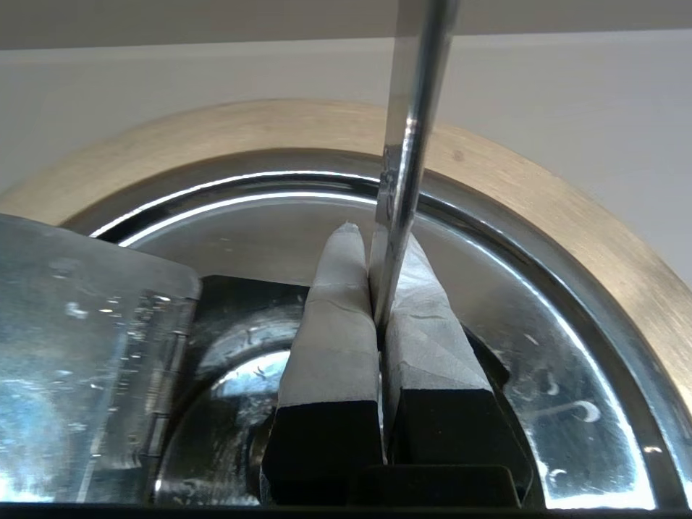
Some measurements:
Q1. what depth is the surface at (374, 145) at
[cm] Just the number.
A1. 19.7

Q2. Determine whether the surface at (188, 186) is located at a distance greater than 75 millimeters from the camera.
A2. Yes.

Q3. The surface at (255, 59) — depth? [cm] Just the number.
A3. 23.0

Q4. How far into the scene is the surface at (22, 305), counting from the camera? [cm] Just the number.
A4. 13.7

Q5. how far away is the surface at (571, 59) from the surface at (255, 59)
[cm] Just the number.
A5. 15.9

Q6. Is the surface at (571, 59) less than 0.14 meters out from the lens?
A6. No.

